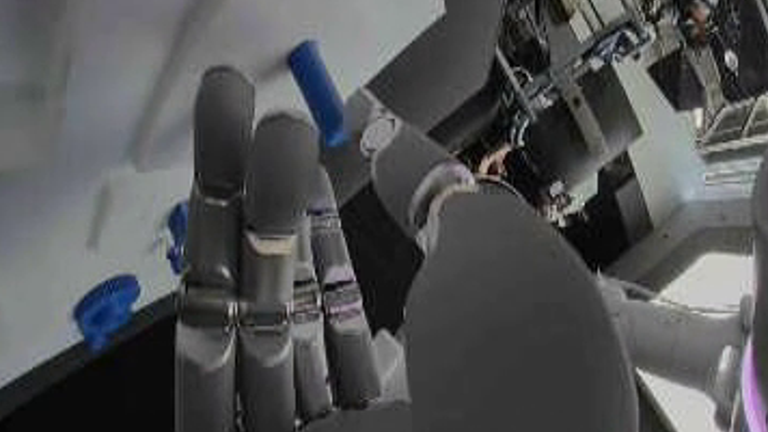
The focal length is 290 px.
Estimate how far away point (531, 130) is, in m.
1.133
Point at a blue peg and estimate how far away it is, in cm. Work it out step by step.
Pixel: (318, 93)
Edges: (298, 46), (341, 143)
Size in pixels = √((341 − 298)² + (143 − 46)²) = 106 px
Real size ≈ 4.5 cm
Depth = focal length × real size / size in pixels = 290 × 4.5 / 106 = 12.3 cm
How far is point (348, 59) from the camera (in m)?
0.174
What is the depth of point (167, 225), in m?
0.173
